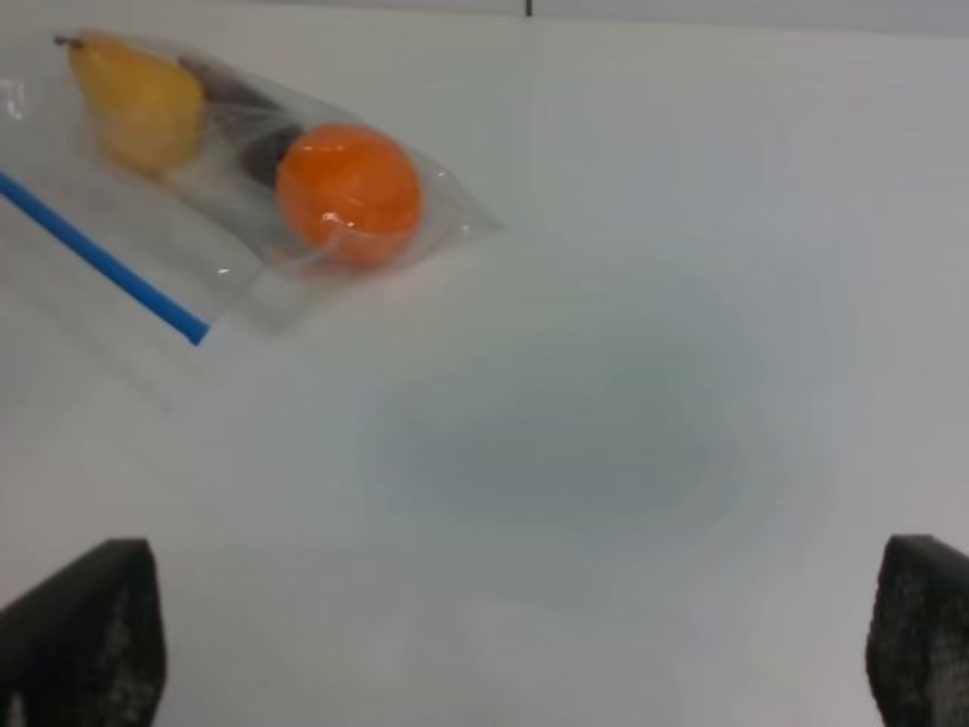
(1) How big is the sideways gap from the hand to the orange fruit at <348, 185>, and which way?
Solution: left by 7.3 cm
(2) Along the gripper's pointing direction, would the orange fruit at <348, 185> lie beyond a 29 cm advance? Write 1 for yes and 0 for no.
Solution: 1
